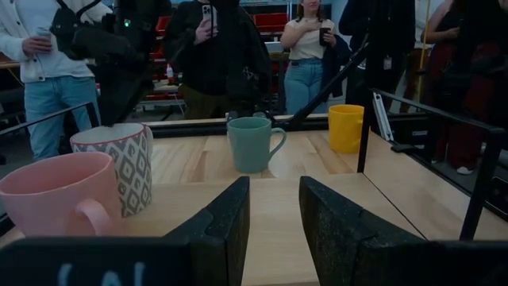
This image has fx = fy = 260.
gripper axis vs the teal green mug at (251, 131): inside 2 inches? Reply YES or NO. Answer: NO
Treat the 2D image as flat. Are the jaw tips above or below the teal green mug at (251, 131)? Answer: below
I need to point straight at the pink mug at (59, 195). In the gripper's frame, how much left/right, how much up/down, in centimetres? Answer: 17.4 centimetres to the left; 5.6 centimetres down
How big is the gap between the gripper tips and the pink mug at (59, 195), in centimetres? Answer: 20.3 centimetres
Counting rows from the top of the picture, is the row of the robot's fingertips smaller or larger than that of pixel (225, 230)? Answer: smaller
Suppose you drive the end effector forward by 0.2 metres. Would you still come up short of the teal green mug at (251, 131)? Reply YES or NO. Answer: YES
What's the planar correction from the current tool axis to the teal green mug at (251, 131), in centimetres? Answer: 2.1 centimetres to the left; 8.6 centimetres down
